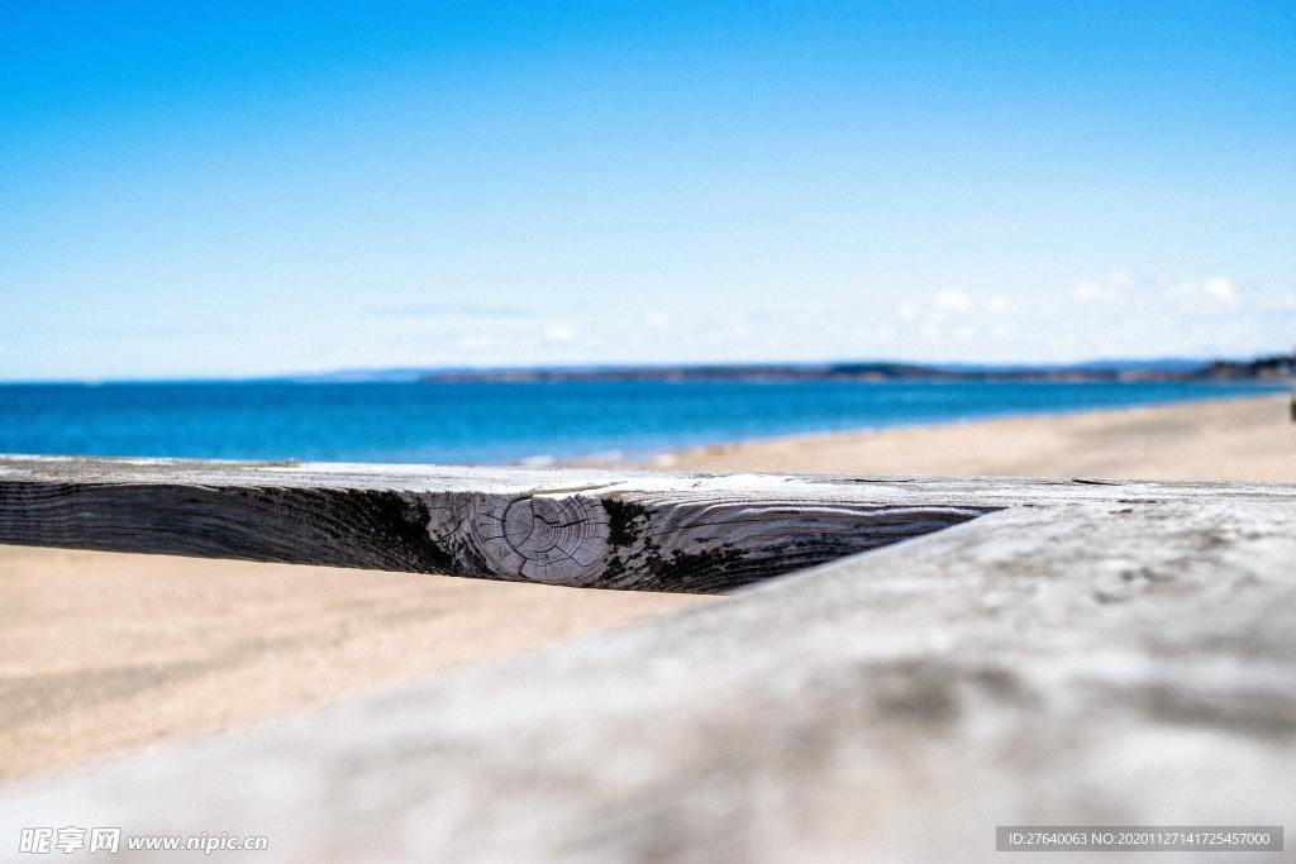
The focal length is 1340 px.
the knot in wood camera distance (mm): 434
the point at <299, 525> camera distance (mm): 460
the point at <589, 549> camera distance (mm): 432
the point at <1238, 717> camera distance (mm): 202
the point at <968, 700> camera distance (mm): 207
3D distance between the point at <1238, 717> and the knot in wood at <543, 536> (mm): 263
